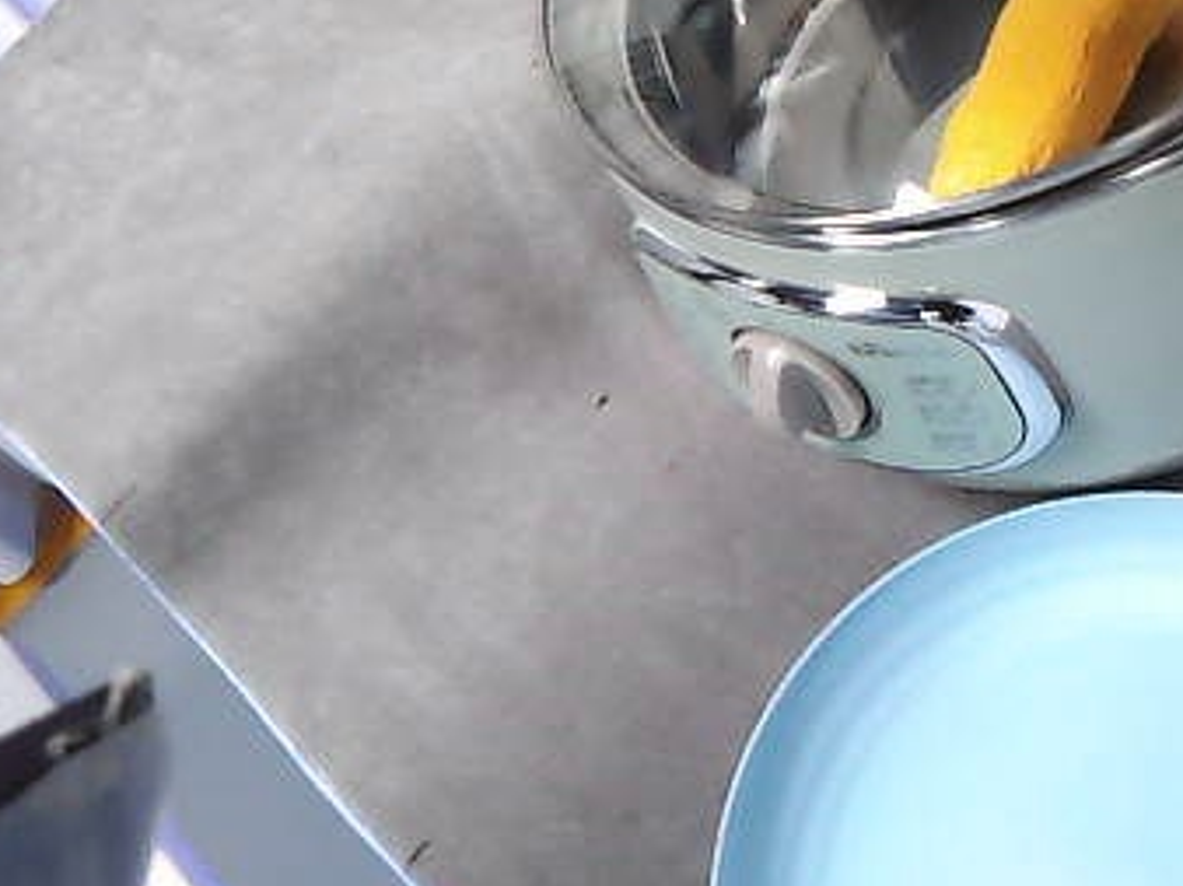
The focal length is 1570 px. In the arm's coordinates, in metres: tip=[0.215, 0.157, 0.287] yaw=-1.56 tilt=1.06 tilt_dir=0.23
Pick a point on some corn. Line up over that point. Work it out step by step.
Corn: pixel (1083, 29)
Spot straight below the gripper: below the picture
Offset right in the picture ≈ 0.034 m
Offset up in the picture ≈ 0.274 m
Picture right, in the arm's axes = (cos(yaw), sin(yaw)) = (cos(-1.56), sin(-1.56)) = (0.011, -1.000)
Picture up, in the arm's axes = (-sin(yaw), cos(yaw)) = (1.000, 0.011)
Move = offset right × picture right + offset up × picture up = 0.034 × (0.011, -1.000) + 0.274 × (1.000, 0.011) = (0.274, -0.031) m
Goal = tip + move = (0.215, 0.157) + (0.274, -0.031) = (0.489, 0.126) m
Length of the move = √(0.274² + (-0.031)²) = 0.276 m
Lined up before moving (within 0.02 m)? 0.276 ≥ 0.02, so no
